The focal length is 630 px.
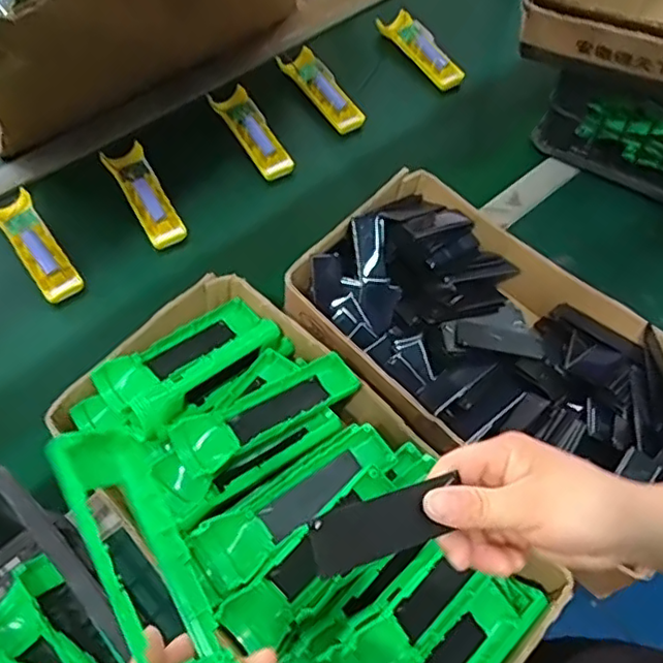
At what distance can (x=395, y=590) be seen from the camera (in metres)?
0.472

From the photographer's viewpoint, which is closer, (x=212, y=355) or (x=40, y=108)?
(x=212, y=355)

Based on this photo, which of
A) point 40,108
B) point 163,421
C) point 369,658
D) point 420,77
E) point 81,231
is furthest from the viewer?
point 420,77

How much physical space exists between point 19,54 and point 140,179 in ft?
0.635

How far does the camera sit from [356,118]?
33.86 inches

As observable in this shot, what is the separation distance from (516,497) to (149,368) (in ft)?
1.215

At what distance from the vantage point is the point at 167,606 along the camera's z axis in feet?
1.739

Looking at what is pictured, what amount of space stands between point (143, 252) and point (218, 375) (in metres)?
0.246

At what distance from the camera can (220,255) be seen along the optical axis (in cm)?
76.9

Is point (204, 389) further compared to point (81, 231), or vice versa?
point (81, 231)

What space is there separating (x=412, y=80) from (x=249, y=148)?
288 millimetres

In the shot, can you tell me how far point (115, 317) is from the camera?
28.27 inches

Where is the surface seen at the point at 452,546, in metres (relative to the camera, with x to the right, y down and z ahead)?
(0.065, 0.115, 0.336)

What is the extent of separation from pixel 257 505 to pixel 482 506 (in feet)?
0.709

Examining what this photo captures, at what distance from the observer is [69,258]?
718 millimetres

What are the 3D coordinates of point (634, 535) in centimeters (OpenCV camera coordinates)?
(15.5, 10.4, 32.1)

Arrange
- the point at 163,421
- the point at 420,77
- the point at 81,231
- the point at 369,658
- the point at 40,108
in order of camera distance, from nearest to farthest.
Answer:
the point at 369,658
the point at 163,421
the point at 40,108
the point at 81,231
the point at 420,77

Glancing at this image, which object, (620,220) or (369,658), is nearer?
(369,658)

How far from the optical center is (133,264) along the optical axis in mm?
735

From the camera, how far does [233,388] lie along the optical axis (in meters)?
0.563

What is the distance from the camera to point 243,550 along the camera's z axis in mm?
486

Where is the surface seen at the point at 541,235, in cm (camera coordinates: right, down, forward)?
(26.6, -12.1, 79.3)

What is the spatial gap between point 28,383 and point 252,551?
1.116 feet
